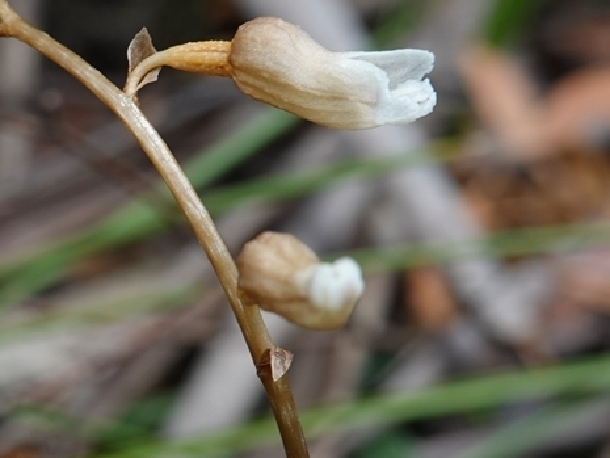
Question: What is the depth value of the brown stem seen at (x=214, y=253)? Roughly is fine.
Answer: 5 inches

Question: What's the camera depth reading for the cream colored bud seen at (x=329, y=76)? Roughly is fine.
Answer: 6 inches

